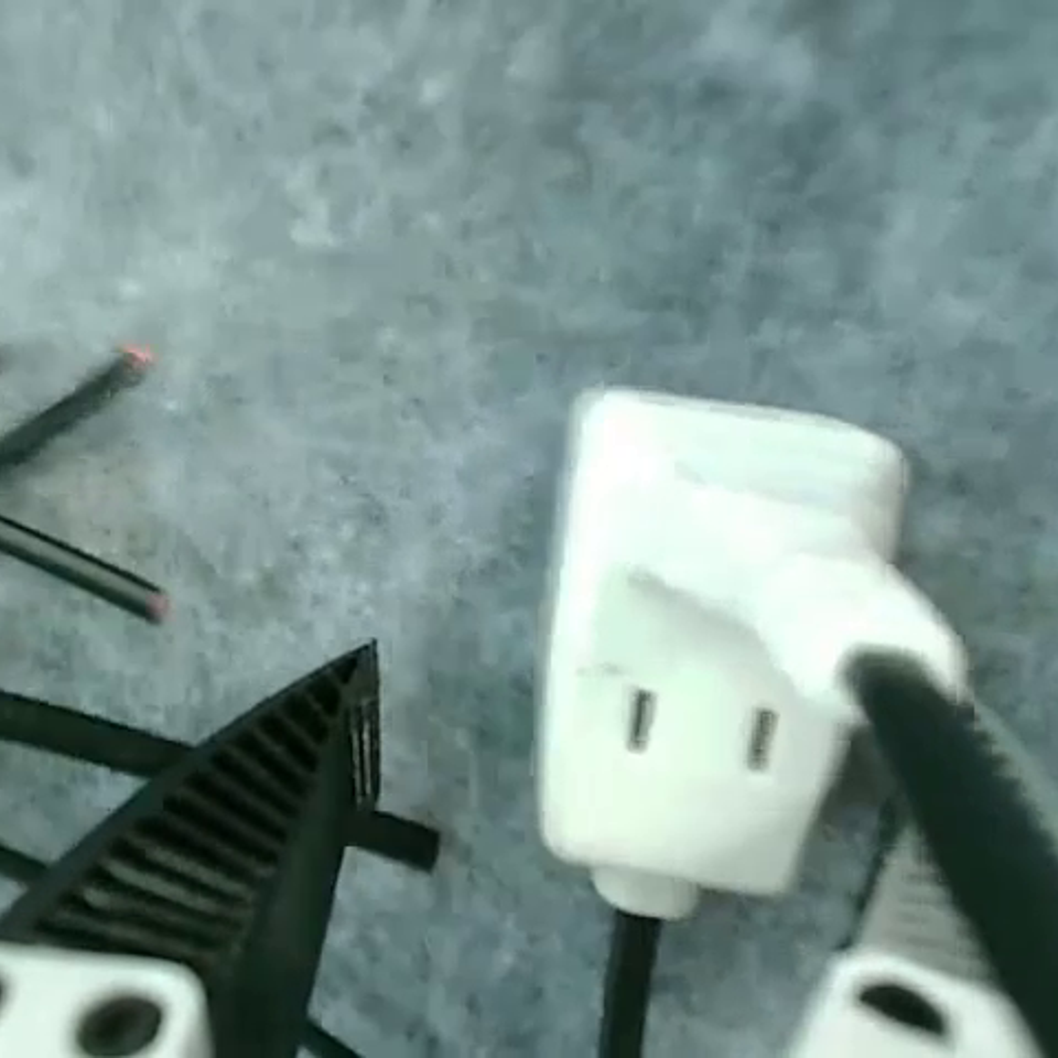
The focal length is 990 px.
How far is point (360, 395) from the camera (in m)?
0.12
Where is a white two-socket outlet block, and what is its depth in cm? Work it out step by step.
Pixel: (684, 761)
Edges: (666, 915), (746, 406)
Size in the image = sqrt((746 - 666)^2 + (915 - 406)^2) = 515 px
Physical size ≈ 5.7 cm
Distance from the camera = focal length * physical size / size in the image = 990 * 5.7 / 515 = 11.0 cm
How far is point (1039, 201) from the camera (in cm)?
10.1
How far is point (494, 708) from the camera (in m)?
0.12
